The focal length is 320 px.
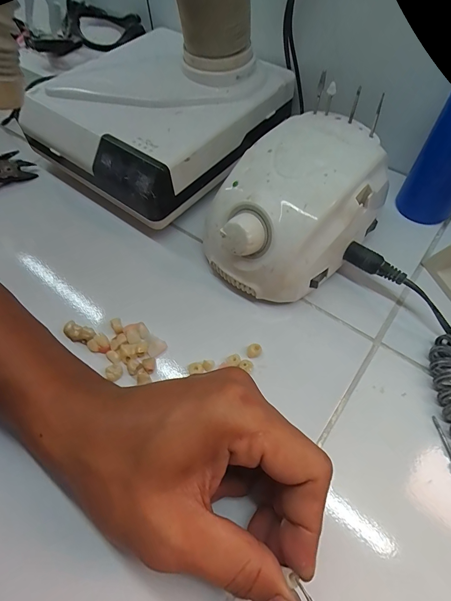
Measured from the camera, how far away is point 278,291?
0.795ft

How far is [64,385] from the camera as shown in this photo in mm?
180

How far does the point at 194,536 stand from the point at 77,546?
9.4 cm

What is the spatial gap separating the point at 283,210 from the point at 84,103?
0.213m

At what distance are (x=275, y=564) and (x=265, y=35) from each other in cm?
38.9

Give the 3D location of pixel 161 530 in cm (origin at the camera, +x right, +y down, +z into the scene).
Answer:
(-2.6, 9.4, 13.3)

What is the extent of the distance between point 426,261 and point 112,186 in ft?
0.890

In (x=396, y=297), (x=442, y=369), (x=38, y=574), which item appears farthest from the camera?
(x=396, y=297)

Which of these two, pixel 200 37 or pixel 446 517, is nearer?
pixel 446 517

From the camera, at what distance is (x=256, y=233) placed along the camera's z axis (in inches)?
8.62

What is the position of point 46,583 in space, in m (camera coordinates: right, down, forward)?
(-0.098, 0.154, 0.177)

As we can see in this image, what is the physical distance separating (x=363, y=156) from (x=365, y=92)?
0.215m

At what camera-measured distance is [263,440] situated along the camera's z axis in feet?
0.459

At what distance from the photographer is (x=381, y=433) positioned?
8.32 inches

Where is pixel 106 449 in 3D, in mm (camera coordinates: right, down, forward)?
(-54, 67, 147)

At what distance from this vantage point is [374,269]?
0.794 feet

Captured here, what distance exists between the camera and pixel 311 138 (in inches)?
9.33

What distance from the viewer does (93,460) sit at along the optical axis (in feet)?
0.479

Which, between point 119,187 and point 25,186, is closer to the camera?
point 119,187

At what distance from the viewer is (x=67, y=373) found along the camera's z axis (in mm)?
190

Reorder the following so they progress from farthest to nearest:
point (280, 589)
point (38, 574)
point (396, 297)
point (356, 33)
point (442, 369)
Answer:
point (356, 33)
point (396, 297)
point (442, 369)
point (38, 574)
point (280, 589)

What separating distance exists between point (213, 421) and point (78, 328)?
6.01 inches

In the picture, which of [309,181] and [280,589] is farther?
[309,181]
